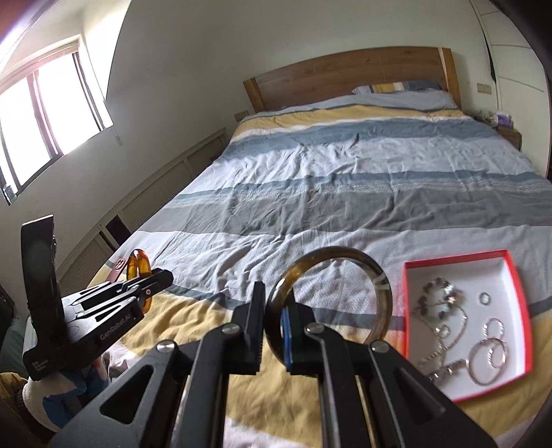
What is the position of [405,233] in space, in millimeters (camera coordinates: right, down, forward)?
(251, 2, 347)

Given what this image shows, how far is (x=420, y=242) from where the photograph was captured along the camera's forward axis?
31.6cm

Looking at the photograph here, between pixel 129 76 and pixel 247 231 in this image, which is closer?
pixel 247 231

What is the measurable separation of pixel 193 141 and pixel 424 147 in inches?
69.93

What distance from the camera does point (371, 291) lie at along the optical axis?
290 millimetres

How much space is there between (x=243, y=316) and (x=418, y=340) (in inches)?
10.18

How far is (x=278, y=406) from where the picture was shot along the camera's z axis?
0.193m

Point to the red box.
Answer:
[518,310]

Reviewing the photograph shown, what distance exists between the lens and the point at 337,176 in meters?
0.591

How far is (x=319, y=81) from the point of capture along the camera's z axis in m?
1.360

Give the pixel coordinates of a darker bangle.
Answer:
[345,262]

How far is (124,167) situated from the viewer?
1.163 meters

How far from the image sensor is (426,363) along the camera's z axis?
0.175 metres

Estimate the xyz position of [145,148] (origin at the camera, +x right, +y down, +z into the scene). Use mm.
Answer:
(-957, -626, 1296)

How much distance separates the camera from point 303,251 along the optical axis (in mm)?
410

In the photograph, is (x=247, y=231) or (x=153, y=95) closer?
(x=247, y=231)

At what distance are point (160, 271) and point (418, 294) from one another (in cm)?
33.7

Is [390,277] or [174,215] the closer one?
[390,277]

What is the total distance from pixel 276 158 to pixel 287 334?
2.895ft
